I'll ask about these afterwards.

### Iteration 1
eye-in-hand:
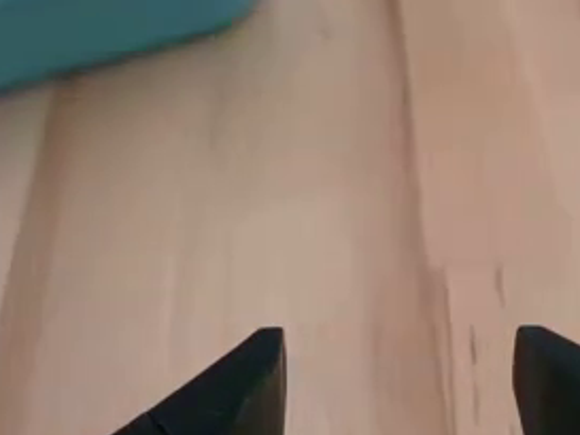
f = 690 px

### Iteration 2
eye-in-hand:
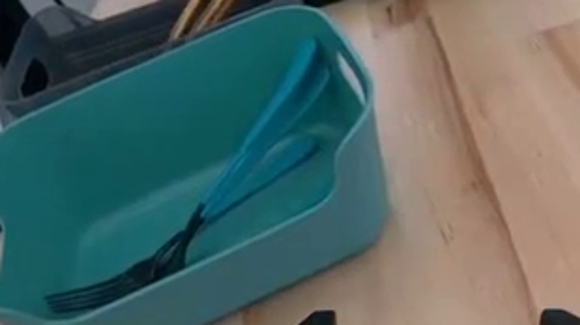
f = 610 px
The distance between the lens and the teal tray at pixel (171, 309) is 0.280 meters.
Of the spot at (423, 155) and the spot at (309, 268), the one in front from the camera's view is the spot at (309, 268).
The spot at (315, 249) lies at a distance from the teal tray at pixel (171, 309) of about 0.070 meters.
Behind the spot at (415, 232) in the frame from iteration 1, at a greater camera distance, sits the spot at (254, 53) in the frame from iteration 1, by 0.053 meters.
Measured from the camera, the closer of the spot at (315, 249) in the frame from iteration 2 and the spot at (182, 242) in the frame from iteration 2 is the spot at (315, 249) in the frame from iteration 2.
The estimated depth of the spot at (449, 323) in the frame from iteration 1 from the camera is 0.202 meters.
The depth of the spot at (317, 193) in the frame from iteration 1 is 0.234 meters.
